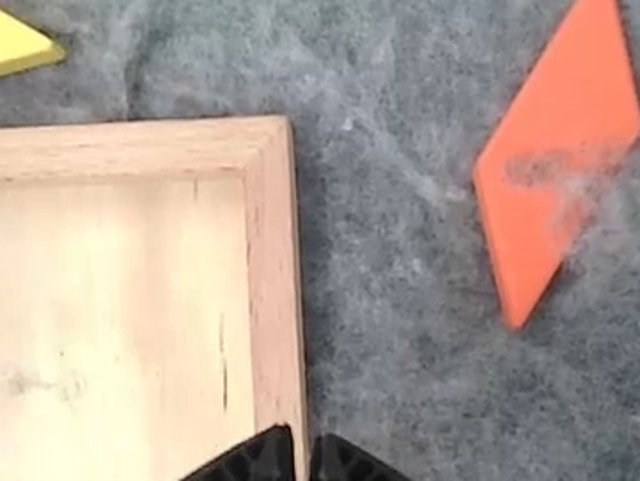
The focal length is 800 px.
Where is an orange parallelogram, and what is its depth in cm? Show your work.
Location: (557, 142)
Edge pixels: (505, 113), (606, 175)
Span in the image = √((606 − 505)² + (175 − 113)²) = 119 px
Physical span ≈ 2.5 cm
Distance = focal length × physical span ÷ span in the image = 800 × 2.5 ÷ 119 = 16.8 cm
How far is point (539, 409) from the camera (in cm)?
17.1
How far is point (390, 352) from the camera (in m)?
0.17
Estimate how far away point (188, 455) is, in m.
0.17
